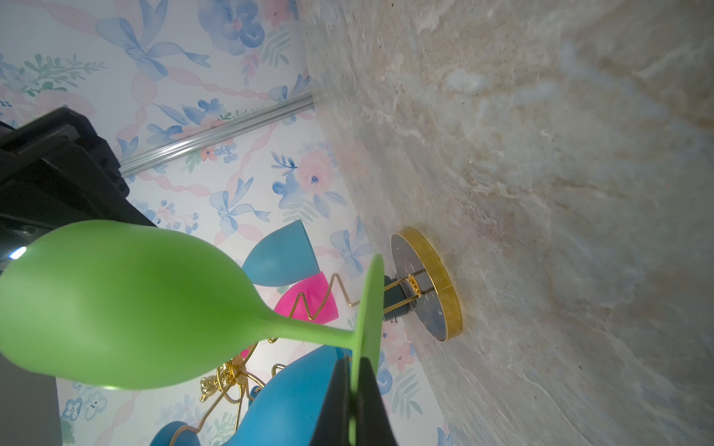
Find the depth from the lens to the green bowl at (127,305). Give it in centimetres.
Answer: 9.1cm.
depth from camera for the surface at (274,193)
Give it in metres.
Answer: 0.808m.
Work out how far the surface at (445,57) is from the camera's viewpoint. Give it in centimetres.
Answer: 17.0cm.
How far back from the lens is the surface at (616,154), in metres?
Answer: 0.099m.
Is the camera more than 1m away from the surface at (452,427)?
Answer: No.
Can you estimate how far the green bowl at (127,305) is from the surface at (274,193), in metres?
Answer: 0.748m.
